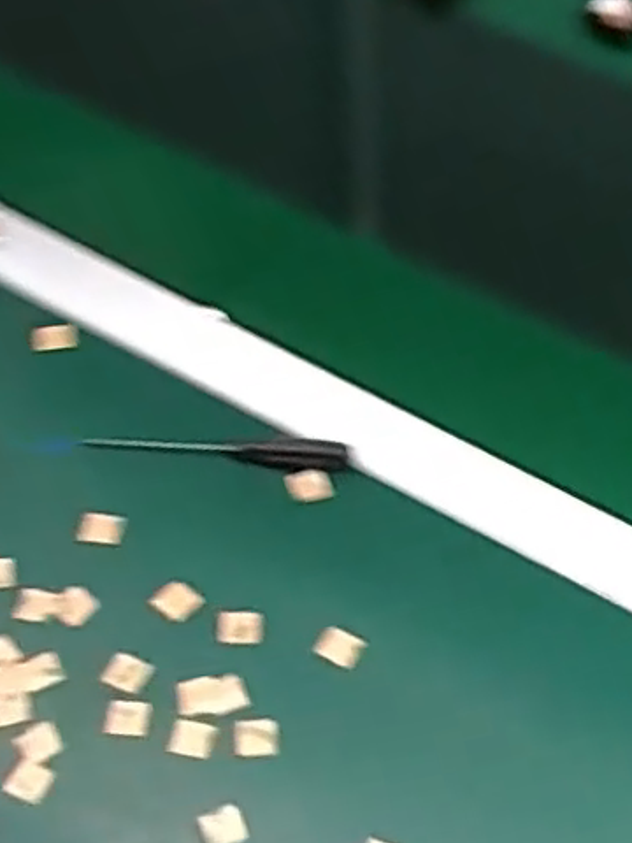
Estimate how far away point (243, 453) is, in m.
0.541
